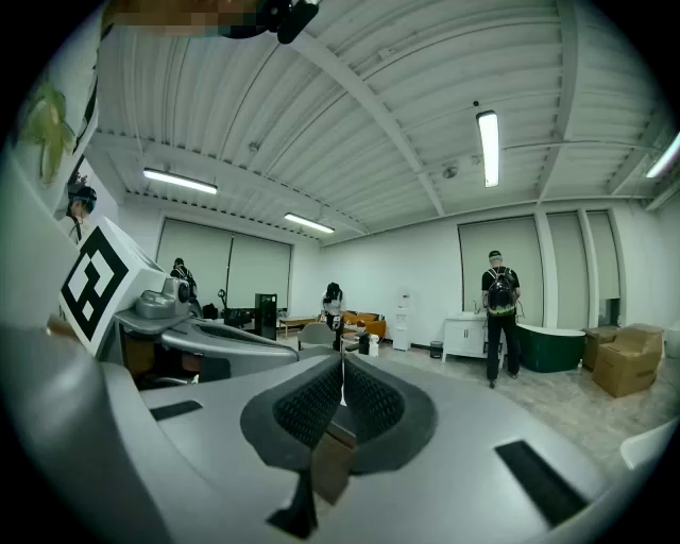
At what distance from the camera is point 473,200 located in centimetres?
237.9

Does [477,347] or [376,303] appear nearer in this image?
[477,347]

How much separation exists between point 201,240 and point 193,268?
2.194ft

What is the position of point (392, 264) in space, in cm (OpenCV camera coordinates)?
(114.6, -25.5, 357.5)

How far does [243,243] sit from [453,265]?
15.780ft

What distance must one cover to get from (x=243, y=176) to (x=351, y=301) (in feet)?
11.658

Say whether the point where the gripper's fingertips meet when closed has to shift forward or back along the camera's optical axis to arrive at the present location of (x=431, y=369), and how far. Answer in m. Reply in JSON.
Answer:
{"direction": "forward", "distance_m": 1.938}

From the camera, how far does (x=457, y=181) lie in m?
2.026

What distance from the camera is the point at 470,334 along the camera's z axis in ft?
6.642

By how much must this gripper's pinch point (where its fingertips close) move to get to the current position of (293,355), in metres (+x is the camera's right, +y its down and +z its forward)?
(-0.034, 0.015, 0.019)

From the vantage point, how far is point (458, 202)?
2564 mm

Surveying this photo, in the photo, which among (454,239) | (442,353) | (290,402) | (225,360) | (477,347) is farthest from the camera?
(454,239)

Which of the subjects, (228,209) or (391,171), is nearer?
(391,171)

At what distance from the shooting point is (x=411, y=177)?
6.983 feet

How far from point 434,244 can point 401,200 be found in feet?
3.748

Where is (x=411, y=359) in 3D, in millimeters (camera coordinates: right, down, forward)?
(1188, 1451, 2451)

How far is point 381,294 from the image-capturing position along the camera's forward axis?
12.030 feet

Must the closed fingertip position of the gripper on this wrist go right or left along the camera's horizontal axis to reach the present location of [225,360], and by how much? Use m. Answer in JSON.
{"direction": "left", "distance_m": 0.075}

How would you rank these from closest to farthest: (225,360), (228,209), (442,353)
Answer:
(225,360) < (442,353) < (228,209)

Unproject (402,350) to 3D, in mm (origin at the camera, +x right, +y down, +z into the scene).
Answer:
(1189, 1494, 2930)

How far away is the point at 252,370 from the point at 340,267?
4.469m

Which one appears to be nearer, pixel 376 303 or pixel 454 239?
pixel 454 239

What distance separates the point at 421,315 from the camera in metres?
3.031

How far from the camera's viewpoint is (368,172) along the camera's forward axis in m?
2.117

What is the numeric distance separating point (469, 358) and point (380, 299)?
2167 millimetres

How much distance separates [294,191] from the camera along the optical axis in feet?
8.370

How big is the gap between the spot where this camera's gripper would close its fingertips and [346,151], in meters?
2.309
